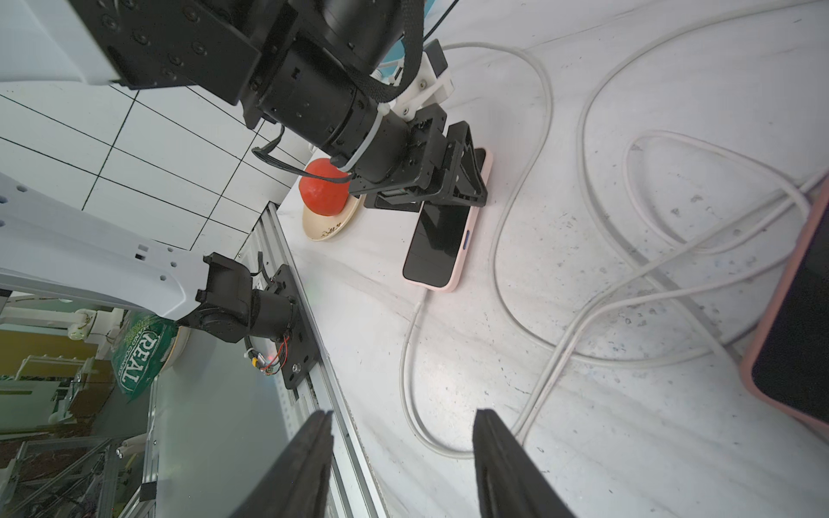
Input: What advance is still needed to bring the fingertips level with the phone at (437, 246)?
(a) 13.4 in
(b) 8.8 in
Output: b
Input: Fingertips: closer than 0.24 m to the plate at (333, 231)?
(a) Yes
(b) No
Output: b
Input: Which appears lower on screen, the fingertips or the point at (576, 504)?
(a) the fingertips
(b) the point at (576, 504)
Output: b
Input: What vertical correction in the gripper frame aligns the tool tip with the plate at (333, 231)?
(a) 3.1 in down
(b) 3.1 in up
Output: a
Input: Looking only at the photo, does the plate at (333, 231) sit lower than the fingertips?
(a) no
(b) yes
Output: a
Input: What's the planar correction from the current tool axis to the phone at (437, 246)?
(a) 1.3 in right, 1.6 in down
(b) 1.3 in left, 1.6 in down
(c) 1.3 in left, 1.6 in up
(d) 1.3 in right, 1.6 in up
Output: a
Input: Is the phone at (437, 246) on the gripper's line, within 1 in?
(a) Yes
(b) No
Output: b
